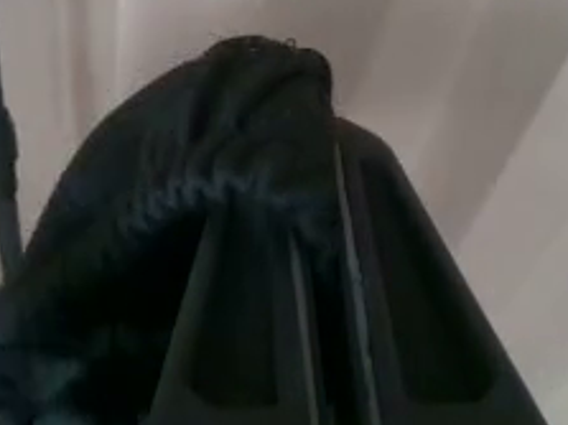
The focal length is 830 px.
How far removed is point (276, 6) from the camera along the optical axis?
0.754m

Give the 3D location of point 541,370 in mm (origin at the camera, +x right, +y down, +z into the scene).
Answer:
(302, 185, 1002)

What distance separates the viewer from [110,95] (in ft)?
2.732

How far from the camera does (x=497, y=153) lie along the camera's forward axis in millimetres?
755

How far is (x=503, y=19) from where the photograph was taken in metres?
0.656

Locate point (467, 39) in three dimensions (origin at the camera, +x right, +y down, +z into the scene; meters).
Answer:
(0.149, -0.142, 0.681)

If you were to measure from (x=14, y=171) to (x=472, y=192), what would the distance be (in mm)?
422

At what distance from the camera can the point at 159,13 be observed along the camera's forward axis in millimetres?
754

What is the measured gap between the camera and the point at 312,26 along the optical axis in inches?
28.77

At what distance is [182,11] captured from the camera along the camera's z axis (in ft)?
2.505

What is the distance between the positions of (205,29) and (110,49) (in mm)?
93

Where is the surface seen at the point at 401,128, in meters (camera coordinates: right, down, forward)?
(0.108, -0.079, 0.777)

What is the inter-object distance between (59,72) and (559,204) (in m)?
0.548

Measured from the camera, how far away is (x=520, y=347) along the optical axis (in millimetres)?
979

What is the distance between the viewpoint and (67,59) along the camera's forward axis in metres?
0.909

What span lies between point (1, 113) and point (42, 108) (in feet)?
1.184
